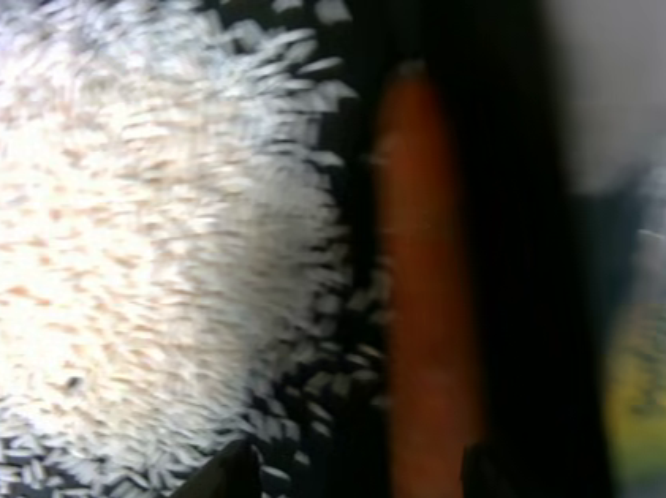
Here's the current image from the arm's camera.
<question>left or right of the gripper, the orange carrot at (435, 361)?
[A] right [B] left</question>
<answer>A</answer>
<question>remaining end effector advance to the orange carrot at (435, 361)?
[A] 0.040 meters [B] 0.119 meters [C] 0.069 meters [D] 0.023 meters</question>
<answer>A</answer>
